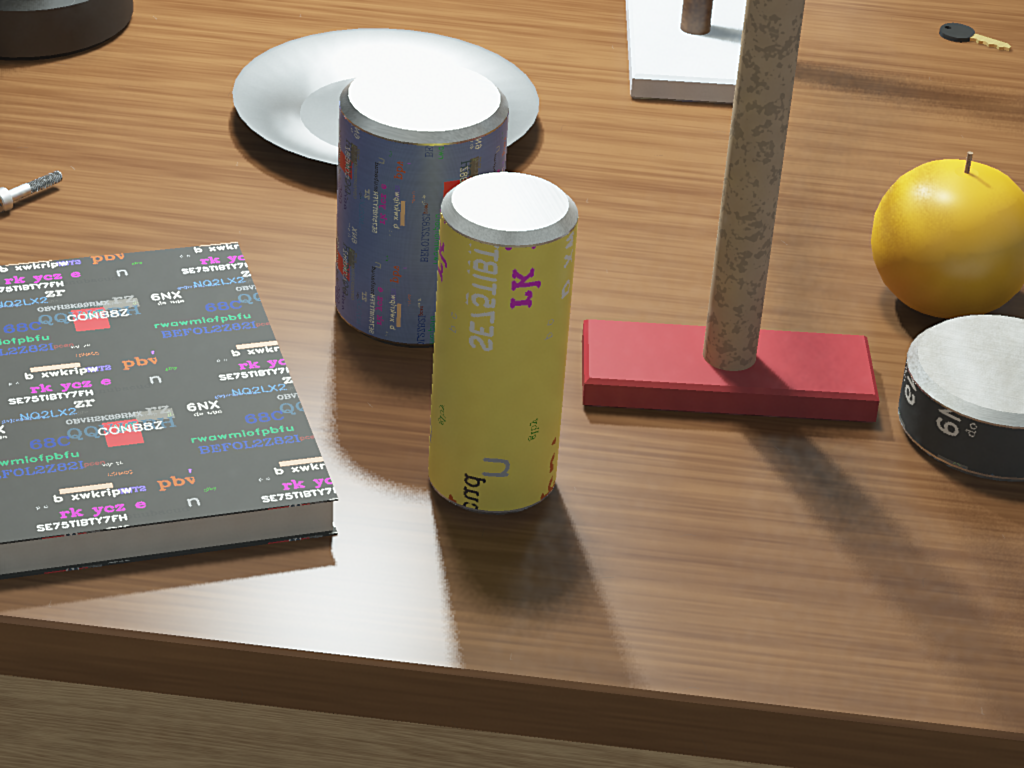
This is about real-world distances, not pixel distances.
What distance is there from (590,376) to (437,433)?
99 mm

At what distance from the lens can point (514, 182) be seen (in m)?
0.940

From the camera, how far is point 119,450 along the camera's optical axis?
974 mm

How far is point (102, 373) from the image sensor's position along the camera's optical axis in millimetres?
1020

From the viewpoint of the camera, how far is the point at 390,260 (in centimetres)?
105.5

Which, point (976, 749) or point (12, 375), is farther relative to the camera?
point (12, 375)

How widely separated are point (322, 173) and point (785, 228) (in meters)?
0.233

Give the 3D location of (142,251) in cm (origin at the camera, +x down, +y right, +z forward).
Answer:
(-6.1, -16.9, 110.4)

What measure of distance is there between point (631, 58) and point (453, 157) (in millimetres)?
308

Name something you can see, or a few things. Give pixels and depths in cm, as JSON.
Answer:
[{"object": "bolt", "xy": [27, 189], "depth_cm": 116.6}]

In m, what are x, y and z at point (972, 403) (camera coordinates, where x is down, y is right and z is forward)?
(0.008, 0.193, 1.009)

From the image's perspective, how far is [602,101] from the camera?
4.247ft

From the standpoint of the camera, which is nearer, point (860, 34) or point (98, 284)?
point (98, 284)

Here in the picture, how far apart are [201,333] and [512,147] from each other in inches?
10.17

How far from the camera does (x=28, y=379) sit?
101.3 centimetres

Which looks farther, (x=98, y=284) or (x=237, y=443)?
(x=98, y=284)

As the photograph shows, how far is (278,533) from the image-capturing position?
96.0cm

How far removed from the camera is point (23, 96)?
126.0 cm
